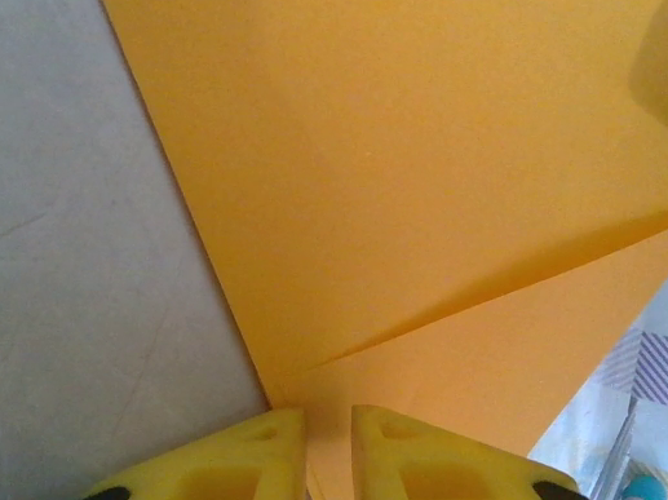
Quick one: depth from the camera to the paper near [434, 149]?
I'd say 9.5 centimeters.
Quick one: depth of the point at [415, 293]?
I'd say 10.2 centimeters.
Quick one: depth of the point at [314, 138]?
I'd say 7.8 centimeters.
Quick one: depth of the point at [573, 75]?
I'd say 11.1 centimeters.
